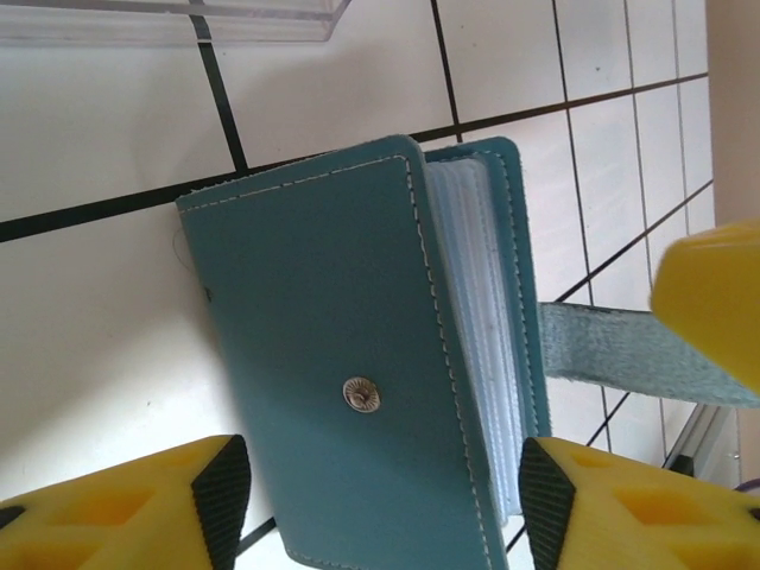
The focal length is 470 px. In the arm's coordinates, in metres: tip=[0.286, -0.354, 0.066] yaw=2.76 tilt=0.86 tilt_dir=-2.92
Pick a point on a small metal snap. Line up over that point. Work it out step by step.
Small metal snap: at (360, 391)
Where the gripper would land: (322, 434)
Gap right in the image: about 0.003 m
Gap up in the image: about 0.012 m
Image right, in the arm's axes = (cos(yaw), sin(yaw)) = (cos(2.76), sin(2.76)) = (-0.928, 0.372)
Image up, in the arm's axes = (-sin(yaw), cos(yaw)) = (-0.372, -0.928)
Move = gap right * image right + gap up * image up = 0.003 * (-0.928, 0.372) + 0.012 * (-0.372, -0.928) = (-0.007, -0.010) m
New position = tip + move = (0.286, -0.354) + (-0.007, -0.010) = (0.279, -0.364) m
Length of the move = sqrt((-0.007)^2 + (-0.010)^2) = 0.012 m
Lined up before the move (within 0.02 m)? 0.012 < 0.02, so yes
